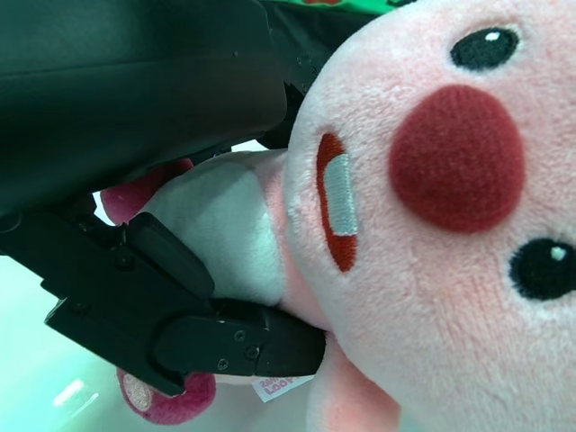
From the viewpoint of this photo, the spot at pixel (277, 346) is 88 millimetres away.
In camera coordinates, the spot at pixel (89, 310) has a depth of 74 millimetres.
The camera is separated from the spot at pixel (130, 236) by 76 millimetres.
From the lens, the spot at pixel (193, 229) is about 84 millimetres away.
